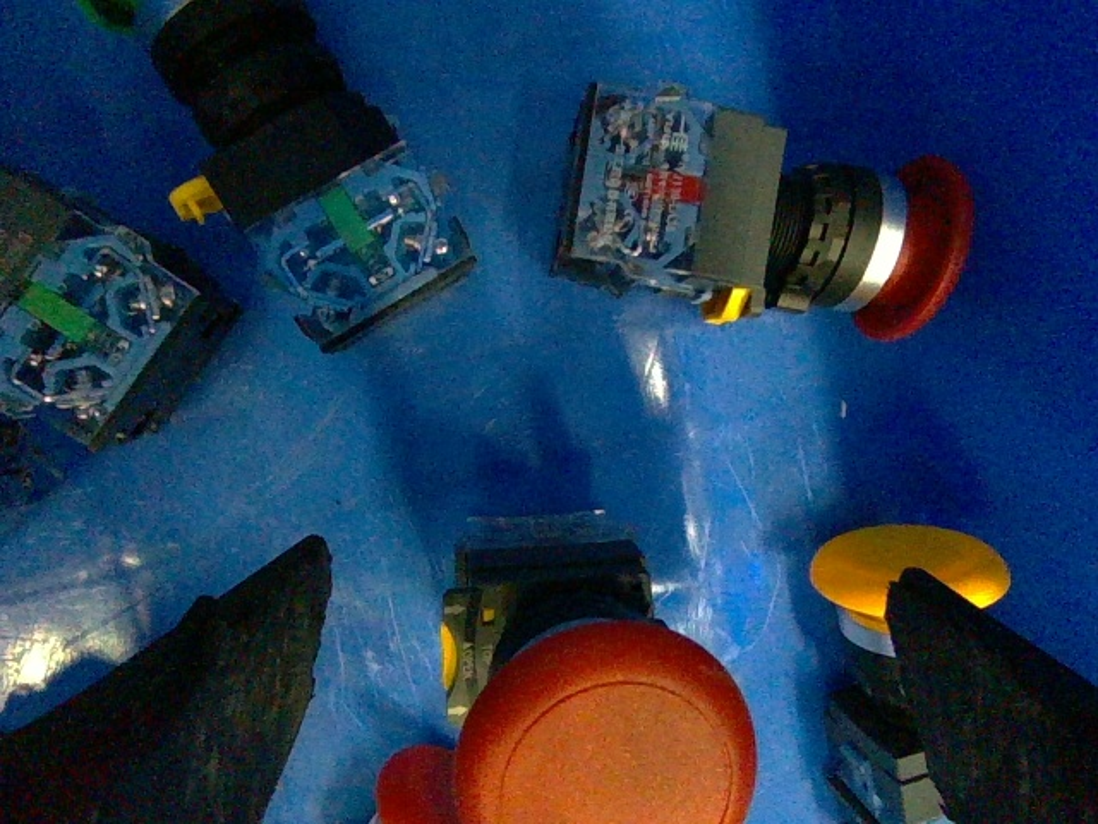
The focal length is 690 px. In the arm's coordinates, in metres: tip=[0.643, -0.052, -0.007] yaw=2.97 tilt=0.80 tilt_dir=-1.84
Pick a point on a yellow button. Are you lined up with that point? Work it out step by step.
Yellow button: at (868, 558)
Spot straight below the gripper: (590, 571)
Gap right in the picture ≈ 0.065 m
Gap up in the picture ≈ 0.005 m
Picture right, in the arm's axes = (cos(yaw), sin(yaw)) = (cos(2.97), sin(2.97)) = (-0.985, 0.171)
Picture up, in the arm's axes = (-sin(yaw), cos(yaw)) = (-0.171, -0.985)
Move = gap right * picture right + gap up * picture up = 0.065 * (-0.985, 0.171) + 0.005 * (-0.171, -0.985) = (-0.065, 0.006) m
Target = tip + move = (0.643, -0.052) + (-0.065, 0.006) = (0.578, -0.046) m
Length of the move = sqrt((-0.065)^2 + 0.006^2) = 0.065 m
Lined up (within 0.02 m)? 0.065 >= 0.02, so no
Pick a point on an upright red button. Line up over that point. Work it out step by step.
Upright red button: at (604, 730)
Spot straight below the gripper: (590, 571)
Gap right in the picture ≈ -0.004 m
Gap up in the picture ≈ -0.020 m
Picture right, in the arm's axes = (cos(yaw), sin(yaw)) = (cos(2.97), sin(2.97)) = (-0.985, 0.171)
Picture up, in the arm's axes = (-sin(yaw), cos(yaw)) = (-0.171, -0.985)
Move = gap right * picture right + gap up * picture up = -0.004 * (-0.985, 0.171) + (-0.020) * (-0.171, -0.985) = (0.007, 0.019) m
Target = tip + move = (0.643, -0.052) + (0.007, 0.019) = (0.650, -0.033) m
Length of the move = sqrt(0.007^2 + 0.019^2) = 0.02025 m
Lined up before the move (within 0.02 m)? 0.02025 >= 0.02, so no
